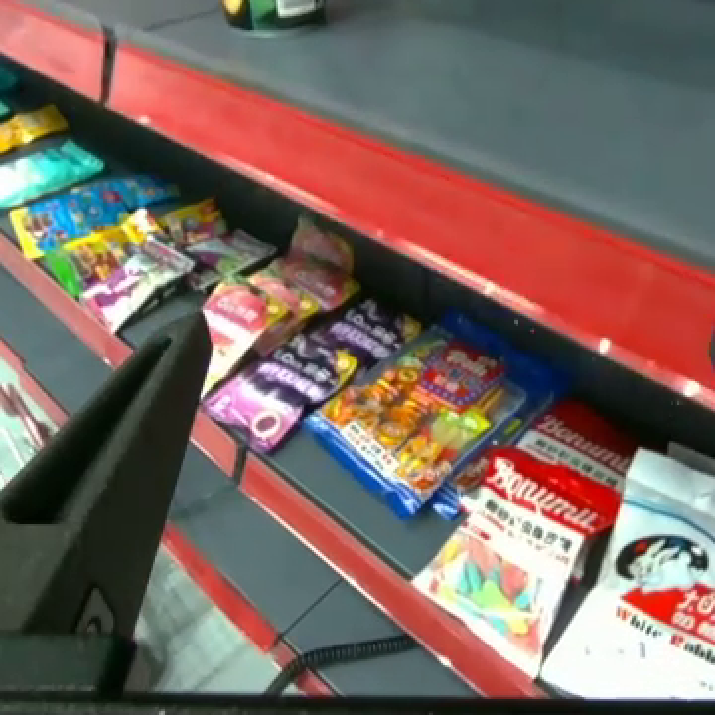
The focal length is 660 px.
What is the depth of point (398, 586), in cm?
57.7
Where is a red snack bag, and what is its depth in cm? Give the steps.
Location: (499, 569)
Endpoints: (474, 629), (555, 466)
Apparent span = √((555 - 474)² + (629 - 466)²) = 182 px
Real span ≈ 15.9 cm
Depth = focal length · real span / apparent span = 660 · 15.9 / 182 = 57.7 cm
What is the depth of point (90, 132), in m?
1.209
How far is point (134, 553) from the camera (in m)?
0.093
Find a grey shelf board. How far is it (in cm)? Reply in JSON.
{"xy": [668, 116], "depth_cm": 29.5}
